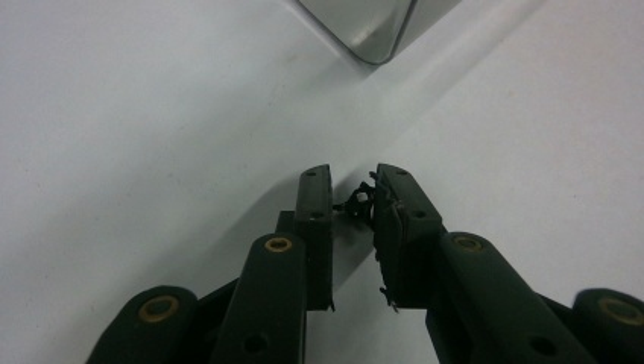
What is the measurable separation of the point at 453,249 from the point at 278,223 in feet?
0.142

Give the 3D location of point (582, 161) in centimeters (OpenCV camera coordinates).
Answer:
(9.8, -0.8, 12.3)

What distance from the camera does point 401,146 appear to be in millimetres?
122

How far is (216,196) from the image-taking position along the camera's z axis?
0.117m

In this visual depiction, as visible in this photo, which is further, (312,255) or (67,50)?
(67,50)

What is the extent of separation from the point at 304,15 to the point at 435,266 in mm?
108

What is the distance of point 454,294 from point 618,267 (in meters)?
0.095

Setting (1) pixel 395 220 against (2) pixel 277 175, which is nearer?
(1) pixel 395 220

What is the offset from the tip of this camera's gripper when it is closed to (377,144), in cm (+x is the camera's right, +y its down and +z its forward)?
(1.1, -2.1, 0.8)

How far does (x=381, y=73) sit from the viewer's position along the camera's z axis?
0.419ft

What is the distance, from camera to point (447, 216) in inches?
4.61

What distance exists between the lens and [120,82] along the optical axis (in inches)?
4.91

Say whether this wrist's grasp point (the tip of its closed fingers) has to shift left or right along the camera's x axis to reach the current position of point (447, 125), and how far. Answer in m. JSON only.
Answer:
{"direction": "right", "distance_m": 0.038}

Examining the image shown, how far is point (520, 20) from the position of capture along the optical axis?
0.440 ft

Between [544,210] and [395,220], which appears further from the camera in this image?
[544,210]

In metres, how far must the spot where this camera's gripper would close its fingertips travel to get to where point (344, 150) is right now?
0.021

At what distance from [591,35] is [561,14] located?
0.015m

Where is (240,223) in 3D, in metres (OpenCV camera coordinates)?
(-0.028, 0.014, 0.115)

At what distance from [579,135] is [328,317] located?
0.116 metres

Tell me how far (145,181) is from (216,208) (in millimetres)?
28

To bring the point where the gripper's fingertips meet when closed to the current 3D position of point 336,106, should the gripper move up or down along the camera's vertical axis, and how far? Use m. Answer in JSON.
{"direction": "up", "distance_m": 0.036}

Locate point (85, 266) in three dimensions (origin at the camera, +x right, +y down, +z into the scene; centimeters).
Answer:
(-8.0, 2.8, 11.1)

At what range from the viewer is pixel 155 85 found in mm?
125

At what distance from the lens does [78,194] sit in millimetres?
116

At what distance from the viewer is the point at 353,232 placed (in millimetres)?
96
